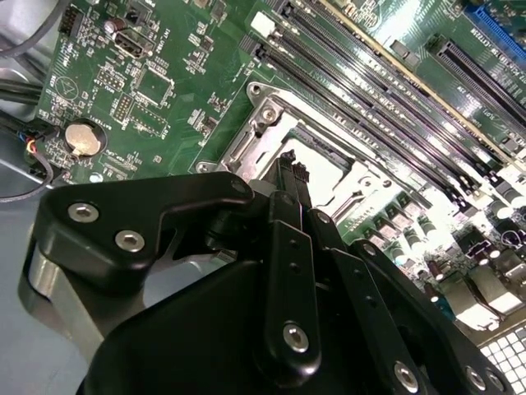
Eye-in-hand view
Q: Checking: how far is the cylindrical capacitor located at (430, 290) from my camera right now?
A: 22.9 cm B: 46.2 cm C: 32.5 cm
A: A
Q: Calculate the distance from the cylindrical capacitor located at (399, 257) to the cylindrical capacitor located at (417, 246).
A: 1.3 cm
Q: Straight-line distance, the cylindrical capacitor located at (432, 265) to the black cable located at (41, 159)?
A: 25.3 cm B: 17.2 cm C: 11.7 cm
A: A
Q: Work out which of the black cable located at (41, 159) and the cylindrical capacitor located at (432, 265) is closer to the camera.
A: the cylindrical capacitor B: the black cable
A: B
